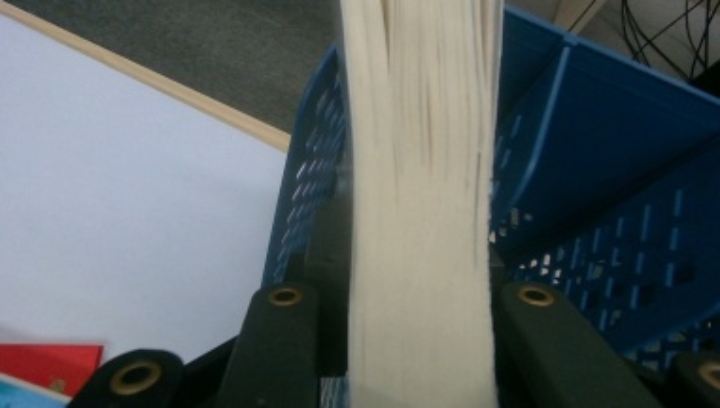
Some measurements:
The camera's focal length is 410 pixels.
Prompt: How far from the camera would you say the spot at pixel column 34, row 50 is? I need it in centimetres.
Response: 42.6

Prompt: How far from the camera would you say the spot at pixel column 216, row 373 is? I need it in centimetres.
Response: 6.6

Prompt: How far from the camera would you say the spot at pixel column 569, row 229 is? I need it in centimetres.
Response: 27.4

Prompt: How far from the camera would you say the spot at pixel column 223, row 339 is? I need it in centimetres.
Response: 35.9

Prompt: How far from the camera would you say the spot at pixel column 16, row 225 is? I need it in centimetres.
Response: 36.1

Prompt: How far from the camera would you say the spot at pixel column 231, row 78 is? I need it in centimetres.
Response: 119.2

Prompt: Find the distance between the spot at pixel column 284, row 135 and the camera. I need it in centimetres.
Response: 45.0

